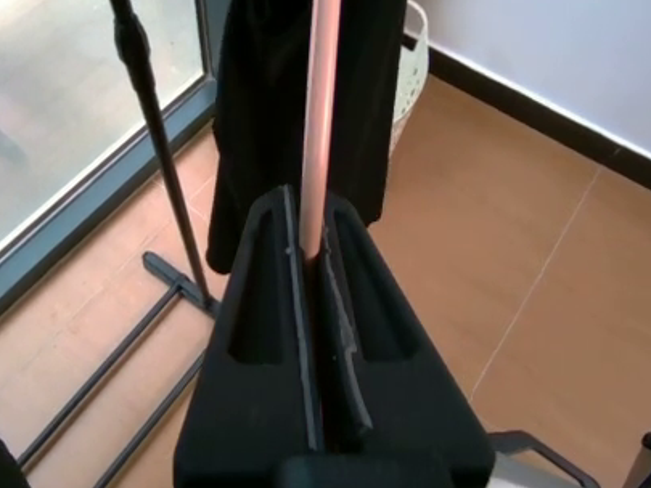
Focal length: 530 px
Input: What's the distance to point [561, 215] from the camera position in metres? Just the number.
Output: 1.64
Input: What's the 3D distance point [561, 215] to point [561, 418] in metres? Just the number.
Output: 0.60
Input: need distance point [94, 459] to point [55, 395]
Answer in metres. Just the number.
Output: 0.18
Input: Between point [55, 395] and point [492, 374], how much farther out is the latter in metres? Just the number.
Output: 0.20
